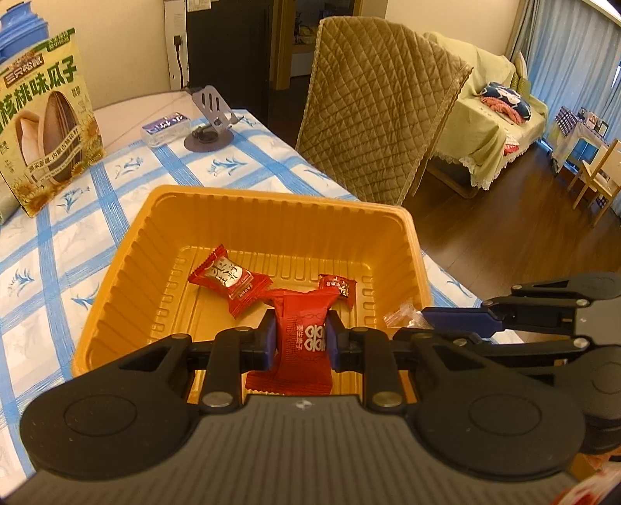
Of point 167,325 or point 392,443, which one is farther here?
point 167,325

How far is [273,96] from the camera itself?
2.40 metres

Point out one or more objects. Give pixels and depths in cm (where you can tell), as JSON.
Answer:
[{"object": "smaller red candy", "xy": [338, 282]}, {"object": "orange tray", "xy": [117, 287], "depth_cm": 20.3}, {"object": "red snack packet", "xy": [299, 334], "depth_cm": 13.3}]

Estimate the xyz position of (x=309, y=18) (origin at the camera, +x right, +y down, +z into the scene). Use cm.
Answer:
(8.2, -295.6, 291.2)

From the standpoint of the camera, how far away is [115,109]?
540 mm

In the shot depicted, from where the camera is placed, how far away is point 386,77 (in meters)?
0.62

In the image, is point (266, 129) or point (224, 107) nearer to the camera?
point (224, 107)

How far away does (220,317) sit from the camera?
26.0 cm

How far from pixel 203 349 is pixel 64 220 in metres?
0.39

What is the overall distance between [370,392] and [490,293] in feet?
4.97

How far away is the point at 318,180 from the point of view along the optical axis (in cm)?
40.3

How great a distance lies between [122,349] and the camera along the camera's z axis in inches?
7.70

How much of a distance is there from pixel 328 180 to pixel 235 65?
0.65 meters

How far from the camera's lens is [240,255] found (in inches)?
12.16

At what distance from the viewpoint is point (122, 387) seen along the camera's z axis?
55 millimetres

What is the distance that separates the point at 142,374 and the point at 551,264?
7.240ft

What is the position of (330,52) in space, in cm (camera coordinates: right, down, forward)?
(7.6, -53.3, 67.1)

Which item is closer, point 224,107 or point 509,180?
point 224,107
